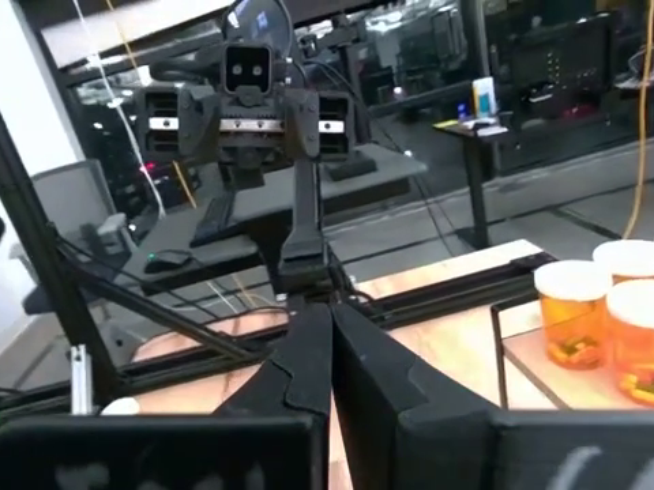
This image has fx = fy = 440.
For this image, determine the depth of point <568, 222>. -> 293.6 cm
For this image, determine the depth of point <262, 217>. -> 100.2 cm
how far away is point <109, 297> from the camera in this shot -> 61.3 cm
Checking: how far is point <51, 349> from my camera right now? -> 300.4 cm
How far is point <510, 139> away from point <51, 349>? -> 326.3 cm
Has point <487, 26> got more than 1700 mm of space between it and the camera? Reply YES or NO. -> YES
